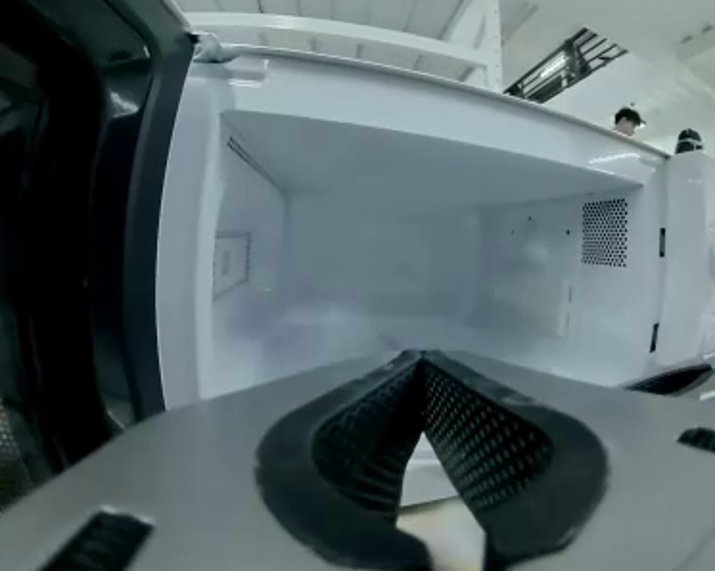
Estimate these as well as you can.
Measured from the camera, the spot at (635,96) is 208.2 centimeters away.
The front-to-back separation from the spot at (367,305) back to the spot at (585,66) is 191.7 centimeters.
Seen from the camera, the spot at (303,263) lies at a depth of 38.3 centimeters.
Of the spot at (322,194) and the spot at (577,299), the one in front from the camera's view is the spot at (577,299).
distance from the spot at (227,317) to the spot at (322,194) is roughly 19.1 centimeters
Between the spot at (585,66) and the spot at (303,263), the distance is 456.2 centimeters.
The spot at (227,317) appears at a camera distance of 24.5 centimeters.
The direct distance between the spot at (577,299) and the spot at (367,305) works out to 26.0 centimeters.
